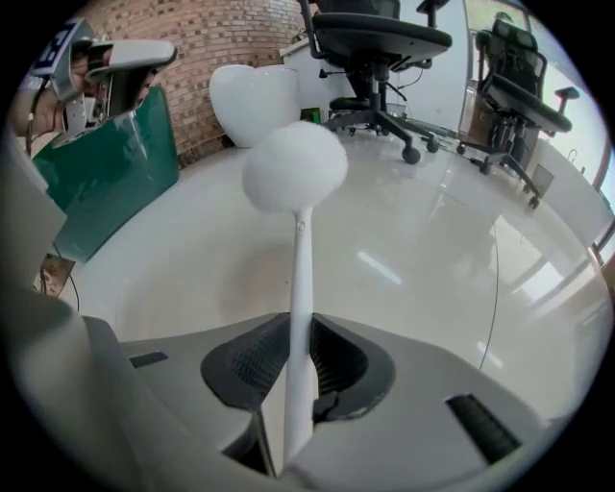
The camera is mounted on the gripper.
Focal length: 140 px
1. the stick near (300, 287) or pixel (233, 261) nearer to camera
the stick near (300, 287)
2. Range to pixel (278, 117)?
0.660 meters
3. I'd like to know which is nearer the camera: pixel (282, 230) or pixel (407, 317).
pixel (407, 317)
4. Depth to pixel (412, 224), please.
0.240 meters
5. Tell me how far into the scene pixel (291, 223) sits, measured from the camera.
0.274 meters
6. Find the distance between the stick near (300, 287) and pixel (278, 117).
0.902 meters
